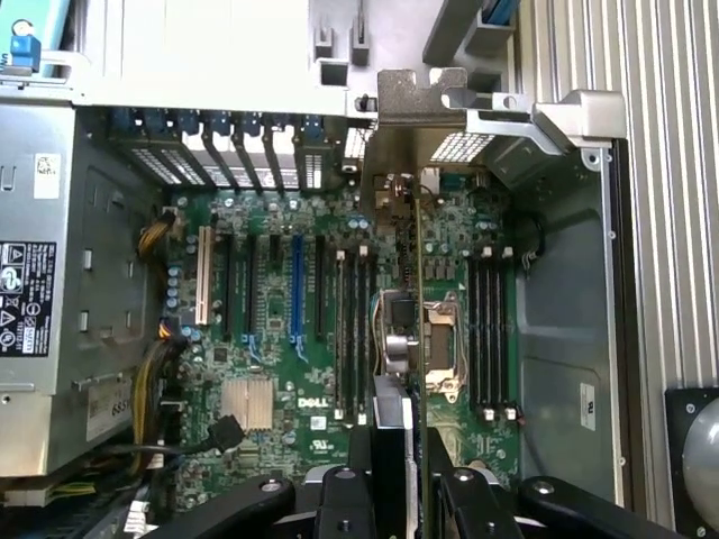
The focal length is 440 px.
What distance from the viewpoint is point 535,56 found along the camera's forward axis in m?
0.469

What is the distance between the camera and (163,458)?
0.333 metres

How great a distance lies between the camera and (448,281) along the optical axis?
1.369 feet

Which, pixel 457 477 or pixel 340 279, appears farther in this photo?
pixel 340 279

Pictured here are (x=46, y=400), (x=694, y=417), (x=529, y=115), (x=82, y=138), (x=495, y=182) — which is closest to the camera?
(x=46, y=400)

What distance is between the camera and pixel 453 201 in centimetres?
42.6

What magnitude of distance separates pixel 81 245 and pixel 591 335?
1.083 feet

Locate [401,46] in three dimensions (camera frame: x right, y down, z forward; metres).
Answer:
(0.044, -0.232, 0.447)

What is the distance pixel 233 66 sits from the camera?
0.442 m

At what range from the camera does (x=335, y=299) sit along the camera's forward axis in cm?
40.7

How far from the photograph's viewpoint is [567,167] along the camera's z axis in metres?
0.310

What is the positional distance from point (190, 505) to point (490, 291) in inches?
12.98

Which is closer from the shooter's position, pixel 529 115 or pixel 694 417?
pixel 529 115

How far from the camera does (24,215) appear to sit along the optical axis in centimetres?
24.7

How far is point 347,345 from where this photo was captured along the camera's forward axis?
1.313 feet

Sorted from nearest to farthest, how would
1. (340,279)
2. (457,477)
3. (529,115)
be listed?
(457,477)
(529,115)
(340,279)

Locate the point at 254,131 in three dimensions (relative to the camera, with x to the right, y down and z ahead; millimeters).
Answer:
(-70, -96, 295)

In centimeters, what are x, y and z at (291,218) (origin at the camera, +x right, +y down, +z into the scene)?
(-6.2, -5.2, 41.1)

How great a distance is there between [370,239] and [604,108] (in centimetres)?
21.2

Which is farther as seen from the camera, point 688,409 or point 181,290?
point 688,409

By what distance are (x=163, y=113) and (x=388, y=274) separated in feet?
0.742

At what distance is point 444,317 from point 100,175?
29.5cm

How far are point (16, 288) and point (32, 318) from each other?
0.019 meters
